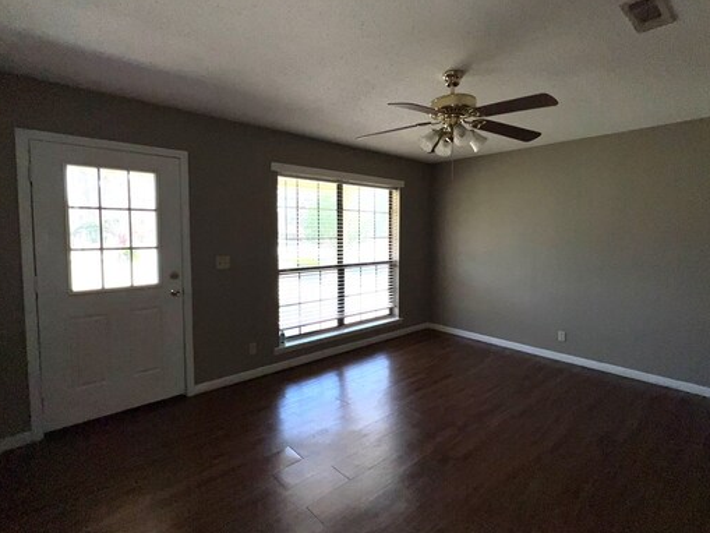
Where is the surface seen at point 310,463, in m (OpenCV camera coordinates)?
(-0.26, 1.22, 2.31)

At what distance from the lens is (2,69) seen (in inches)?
93.3

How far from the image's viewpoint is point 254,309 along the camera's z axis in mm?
3658

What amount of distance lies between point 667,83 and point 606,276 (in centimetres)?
198

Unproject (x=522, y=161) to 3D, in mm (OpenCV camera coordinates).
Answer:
(2023, -1271, 4177)

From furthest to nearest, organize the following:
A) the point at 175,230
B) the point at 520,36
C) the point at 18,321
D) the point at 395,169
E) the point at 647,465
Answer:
the point at 395,169 → the point at 175,230 → the point at 18,321 → the point at 647,465 → the point at 520,36

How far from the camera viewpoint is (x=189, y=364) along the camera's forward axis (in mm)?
3274

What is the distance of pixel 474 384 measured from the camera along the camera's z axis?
3402mm

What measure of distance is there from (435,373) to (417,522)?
1.95 meters

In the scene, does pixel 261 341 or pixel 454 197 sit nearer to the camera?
pixel 261 341

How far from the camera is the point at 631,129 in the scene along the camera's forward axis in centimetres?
331

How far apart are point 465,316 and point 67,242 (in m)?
4.31

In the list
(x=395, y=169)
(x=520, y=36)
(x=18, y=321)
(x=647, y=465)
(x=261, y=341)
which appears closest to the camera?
(x=520, y=36)

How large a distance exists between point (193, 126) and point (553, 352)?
14.4 feet

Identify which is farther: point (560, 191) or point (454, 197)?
point (454, 197)

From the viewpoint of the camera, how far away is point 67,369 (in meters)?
2.76

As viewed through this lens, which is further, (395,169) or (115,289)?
(395,169)

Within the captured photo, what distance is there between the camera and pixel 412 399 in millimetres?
3121

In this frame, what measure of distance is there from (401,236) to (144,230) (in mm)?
3027

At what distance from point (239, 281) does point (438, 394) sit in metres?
2.13

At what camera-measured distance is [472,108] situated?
6.54 feet

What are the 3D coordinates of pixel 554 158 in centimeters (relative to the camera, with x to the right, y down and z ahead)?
(226, -123, 391)

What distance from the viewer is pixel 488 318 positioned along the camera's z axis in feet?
15.3
